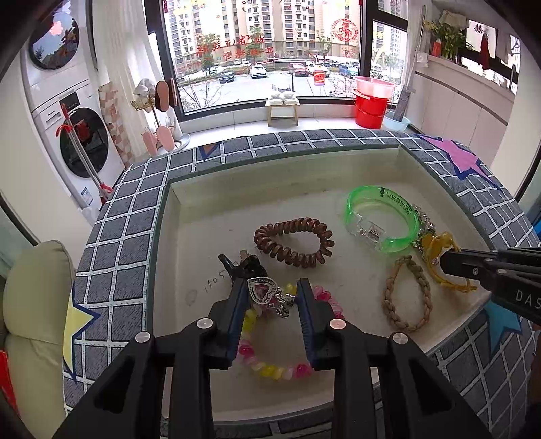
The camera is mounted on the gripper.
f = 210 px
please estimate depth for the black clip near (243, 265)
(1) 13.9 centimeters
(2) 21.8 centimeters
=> 1
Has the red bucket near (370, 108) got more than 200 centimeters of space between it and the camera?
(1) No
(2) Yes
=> 1
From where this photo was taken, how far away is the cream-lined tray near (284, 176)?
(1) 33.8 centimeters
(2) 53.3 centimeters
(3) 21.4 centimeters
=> 3
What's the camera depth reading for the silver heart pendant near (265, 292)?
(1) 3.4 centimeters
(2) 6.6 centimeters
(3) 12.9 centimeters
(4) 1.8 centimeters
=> 3
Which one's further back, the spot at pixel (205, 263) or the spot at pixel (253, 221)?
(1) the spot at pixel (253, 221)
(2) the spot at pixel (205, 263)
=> 1
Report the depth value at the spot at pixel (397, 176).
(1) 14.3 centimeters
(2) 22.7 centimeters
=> 2
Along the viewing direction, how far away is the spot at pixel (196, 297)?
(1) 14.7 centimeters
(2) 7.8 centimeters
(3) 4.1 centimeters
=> 1
